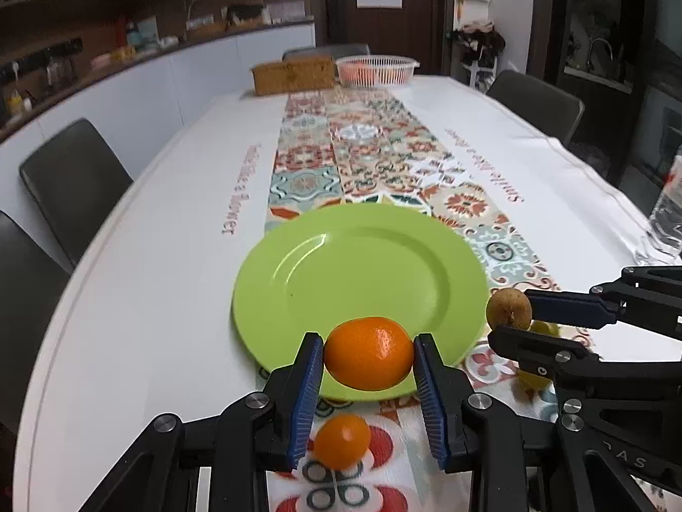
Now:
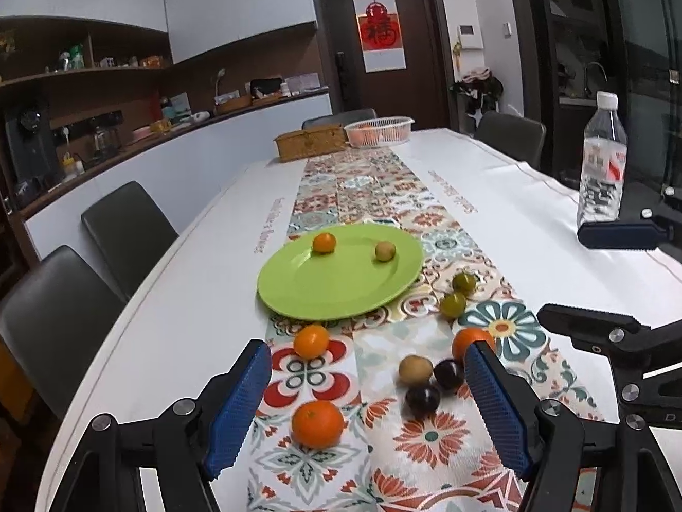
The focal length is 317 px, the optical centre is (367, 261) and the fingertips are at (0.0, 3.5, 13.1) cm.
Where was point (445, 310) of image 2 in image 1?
[526, 378]
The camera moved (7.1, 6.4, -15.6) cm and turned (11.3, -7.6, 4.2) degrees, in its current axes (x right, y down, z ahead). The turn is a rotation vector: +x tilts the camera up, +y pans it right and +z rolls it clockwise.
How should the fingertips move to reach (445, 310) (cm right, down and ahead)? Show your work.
In image 1: (526, 378)
Lens distortion: too large to triangulate
Estimated depth ~ 31.5 cm
Right of the camera ~ 8.0 cm
Down from the camera ~ 5.0 cm
Offset = (right, down, depth) - fingertips = (8.0, 5.0, 31.5) - (0.0, 3.5, 13.1) = (8.0, 1.5, 18.4) cm
Between the fingers? no
